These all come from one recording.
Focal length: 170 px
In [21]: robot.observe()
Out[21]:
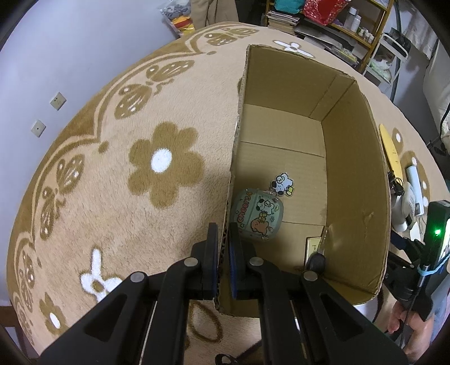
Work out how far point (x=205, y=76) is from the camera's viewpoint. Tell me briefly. The camera is separated from point (x=205, y=76) by 278 mm.
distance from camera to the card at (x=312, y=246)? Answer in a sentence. From the look of it, the card at (x=312, y=246) is 188 mm from the camera.
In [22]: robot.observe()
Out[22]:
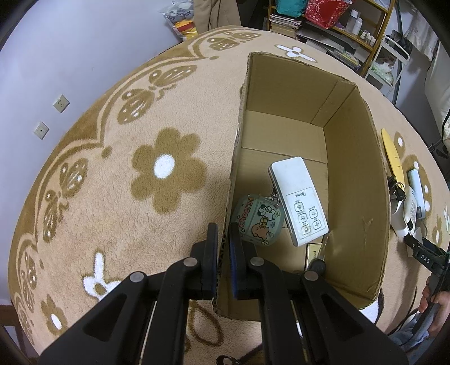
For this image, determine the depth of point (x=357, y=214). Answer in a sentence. In this image, the depth of point (x=357, y=214) is roughly 144 mm.
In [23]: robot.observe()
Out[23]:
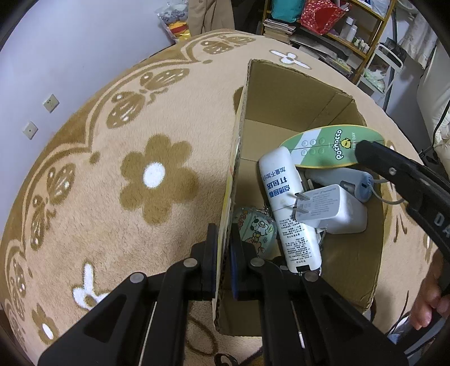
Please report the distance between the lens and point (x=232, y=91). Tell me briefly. Along the camera's viewing axis, point (x=232, y=91) is 274 mm out.
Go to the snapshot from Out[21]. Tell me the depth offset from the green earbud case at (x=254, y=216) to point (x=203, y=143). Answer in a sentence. Depth-wise, point (x=203, y=143) exceeds the green earbud case at (x=254, y=216) by 56 mm.
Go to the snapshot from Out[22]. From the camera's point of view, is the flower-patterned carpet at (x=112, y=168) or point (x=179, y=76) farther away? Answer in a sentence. Between point (x=179, y=76) and the flower-patterned carpet at (x=112, y=168), the object deeper in the scene is point (x=179, y=76).
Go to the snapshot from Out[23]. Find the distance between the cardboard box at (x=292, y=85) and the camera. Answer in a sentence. Looking through the camera, the cardboard box at (x=292, y=85) is about 169 mm away.
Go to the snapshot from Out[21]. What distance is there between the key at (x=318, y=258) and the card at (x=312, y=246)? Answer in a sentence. The real-world distance between the key at (x=318, y=258) and the card at (x=312, y=246) is approximately 19 mm.
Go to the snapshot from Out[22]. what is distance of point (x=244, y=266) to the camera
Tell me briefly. Along the camera's viewing axis, point (x=244, y=266) is 77 mm out.
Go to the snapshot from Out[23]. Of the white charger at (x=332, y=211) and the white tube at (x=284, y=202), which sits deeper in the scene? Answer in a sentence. Of the pair the white charger at (x=332, y=211) and the white tube at (x=284, y=202), the one farther out is the white tube.
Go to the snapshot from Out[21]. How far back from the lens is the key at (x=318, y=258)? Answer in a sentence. The range from the camera to the key at (x=318, y=258) is 176 mm.
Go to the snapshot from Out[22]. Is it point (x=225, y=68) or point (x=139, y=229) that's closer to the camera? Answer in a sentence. Comparing how far point (x=225, y=68) and point (x=139, y=229) are from the camera, the nearer is point (x=139, y=229).
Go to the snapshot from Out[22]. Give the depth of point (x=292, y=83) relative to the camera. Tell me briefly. The camera is separated from point (x=292, y=83) by 178 mm.
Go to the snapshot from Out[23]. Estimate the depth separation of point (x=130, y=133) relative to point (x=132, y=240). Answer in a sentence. Subtracting the depth of point (x=132, y=240) from that of point (x=130, y=133) gives 55 mm.
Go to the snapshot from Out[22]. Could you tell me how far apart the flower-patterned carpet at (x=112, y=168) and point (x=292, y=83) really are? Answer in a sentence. A string stretched from the flower-patterned carpet at (x=112, y=168) to point (x=292, y=83) would measure 285 mm.
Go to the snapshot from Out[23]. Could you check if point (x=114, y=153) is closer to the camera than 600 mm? Yep
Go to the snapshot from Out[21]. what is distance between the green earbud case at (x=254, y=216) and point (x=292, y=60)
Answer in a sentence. The segment joining the green earbud case at (x=254, y=216) and point (x=292, y=60) has a length of 181 mm.
